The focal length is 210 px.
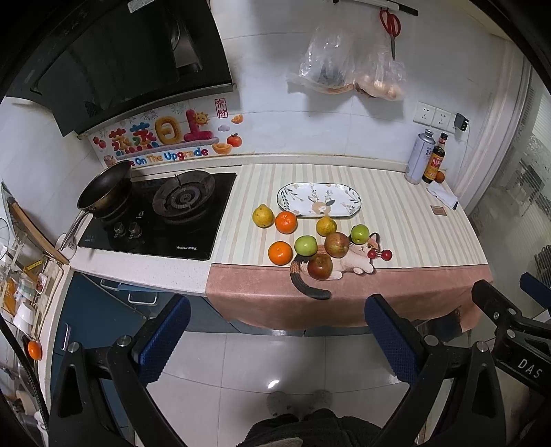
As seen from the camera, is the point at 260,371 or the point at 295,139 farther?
the point at 260,371

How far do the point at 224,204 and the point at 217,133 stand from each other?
11.95 inches

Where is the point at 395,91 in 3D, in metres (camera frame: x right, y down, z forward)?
(0.363, -0.436, 0.462)

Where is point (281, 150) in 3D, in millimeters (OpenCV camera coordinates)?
(16, -335, 804)

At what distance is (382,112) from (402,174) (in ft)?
1.001

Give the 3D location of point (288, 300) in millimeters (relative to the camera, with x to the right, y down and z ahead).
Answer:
(28, 165, 506)

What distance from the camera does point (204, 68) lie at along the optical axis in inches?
17.92

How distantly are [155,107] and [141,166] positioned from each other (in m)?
0.418

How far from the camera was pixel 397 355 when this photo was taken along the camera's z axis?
0.068 metres

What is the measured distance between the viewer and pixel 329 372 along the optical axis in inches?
38.43

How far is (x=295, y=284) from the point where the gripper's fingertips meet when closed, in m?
0.405

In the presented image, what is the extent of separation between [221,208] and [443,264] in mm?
761

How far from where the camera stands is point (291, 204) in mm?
684

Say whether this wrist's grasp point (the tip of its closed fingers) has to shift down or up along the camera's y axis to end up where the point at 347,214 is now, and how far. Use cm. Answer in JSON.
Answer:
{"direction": "up", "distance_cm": 9.5}

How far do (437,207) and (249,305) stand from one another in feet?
2.586

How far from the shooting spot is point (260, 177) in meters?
0.791

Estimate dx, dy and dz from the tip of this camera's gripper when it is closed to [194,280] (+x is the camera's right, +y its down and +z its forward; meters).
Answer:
(-0.227, 0.094, 0.408)

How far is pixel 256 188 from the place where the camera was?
2.476 feet

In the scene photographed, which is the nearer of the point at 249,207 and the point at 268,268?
the point at 268,268

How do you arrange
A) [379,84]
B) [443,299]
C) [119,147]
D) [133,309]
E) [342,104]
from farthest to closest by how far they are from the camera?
1. [133,309]
2. [119,147]
3. [342,104]
4. [443,299]
5. [379,84]

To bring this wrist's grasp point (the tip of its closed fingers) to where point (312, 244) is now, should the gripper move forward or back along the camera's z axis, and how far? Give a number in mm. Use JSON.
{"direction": "forward", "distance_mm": 415}

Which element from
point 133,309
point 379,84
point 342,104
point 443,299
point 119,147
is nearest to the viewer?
point 379,84

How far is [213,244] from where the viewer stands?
23.85 inches

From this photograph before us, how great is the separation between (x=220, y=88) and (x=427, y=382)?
2.373ft

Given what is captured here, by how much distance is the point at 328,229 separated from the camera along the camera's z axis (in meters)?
0.572

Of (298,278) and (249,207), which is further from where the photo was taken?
(249,207)

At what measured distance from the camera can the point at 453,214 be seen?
641 mm
